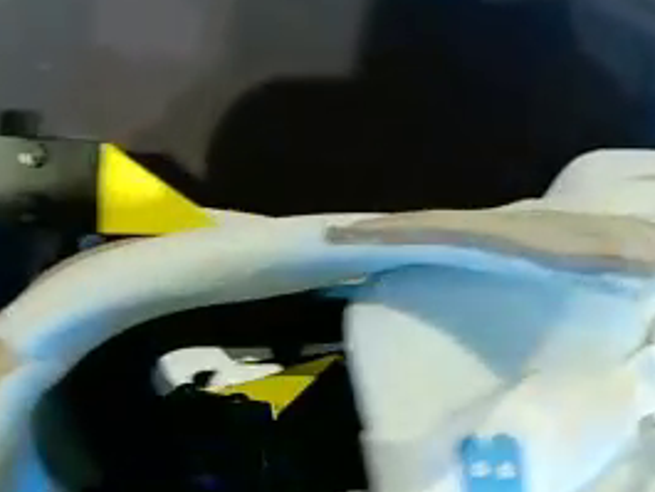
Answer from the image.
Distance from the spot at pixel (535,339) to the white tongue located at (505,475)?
24 mm
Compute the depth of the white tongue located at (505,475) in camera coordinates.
76 mm
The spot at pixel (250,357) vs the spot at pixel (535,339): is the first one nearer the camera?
no
